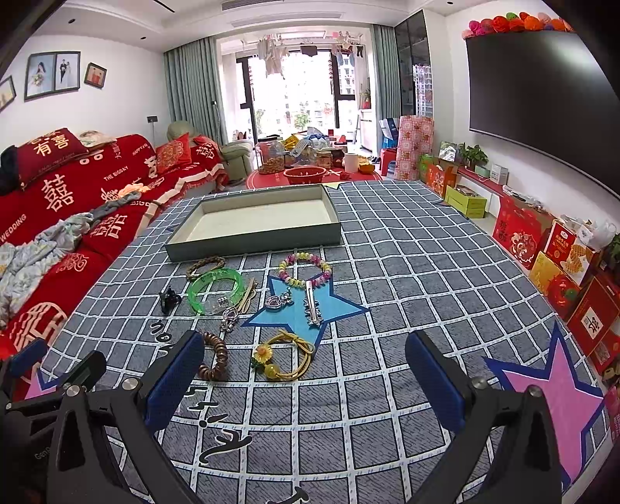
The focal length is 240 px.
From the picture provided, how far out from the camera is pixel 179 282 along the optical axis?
0.323 metres

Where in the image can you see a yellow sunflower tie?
[283, 357]

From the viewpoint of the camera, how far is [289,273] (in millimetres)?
319

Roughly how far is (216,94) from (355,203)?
3438 mm

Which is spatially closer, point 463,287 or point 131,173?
point 463,287

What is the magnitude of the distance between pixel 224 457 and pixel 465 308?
11.45 inches

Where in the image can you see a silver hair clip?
(313, 306)

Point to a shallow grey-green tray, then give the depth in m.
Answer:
(252, 242), 0.358 m

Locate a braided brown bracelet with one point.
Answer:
(204, 266)

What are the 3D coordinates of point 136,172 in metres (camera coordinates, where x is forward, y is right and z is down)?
(1.621, -1.478, -0.822)

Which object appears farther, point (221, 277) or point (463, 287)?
point (221, 277)

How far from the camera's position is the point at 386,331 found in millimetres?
226

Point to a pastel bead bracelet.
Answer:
(304, 270)

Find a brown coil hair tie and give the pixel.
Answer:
(215,357)

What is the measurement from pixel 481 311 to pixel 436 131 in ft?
9.267

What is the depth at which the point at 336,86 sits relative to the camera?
3748 millimetres

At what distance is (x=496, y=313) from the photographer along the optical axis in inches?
8.54

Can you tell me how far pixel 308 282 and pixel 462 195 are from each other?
1.951 metres

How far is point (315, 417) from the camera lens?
161mm

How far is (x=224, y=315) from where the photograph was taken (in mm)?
257

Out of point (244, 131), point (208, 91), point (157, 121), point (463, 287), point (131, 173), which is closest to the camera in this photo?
point (463, 287)

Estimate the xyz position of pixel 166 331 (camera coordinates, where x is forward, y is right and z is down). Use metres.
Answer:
(0.245, -0.164, 0.079)

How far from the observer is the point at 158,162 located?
75.34 inches
